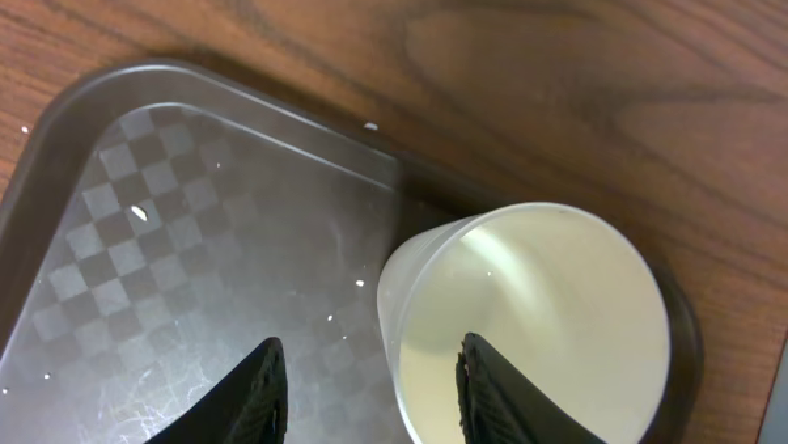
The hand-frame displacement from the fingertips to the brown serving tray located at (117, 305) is 10.3 cm left, 3.5 cm down and 7.1 cm forward.
